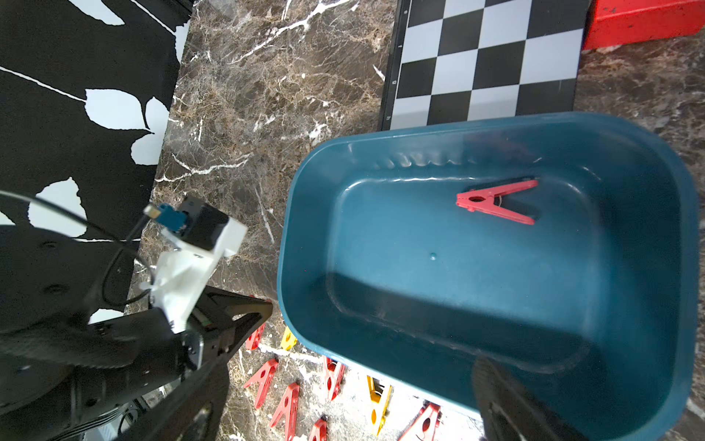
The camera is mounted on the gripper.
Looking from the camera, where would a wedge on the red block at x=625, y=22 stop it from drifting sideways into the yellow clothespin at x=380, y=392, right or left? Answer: left
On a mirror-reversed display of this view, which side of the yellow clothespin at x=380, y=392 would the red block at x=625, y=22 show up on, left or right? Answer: left
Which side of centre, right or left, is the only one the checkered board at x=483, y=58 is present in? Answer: right
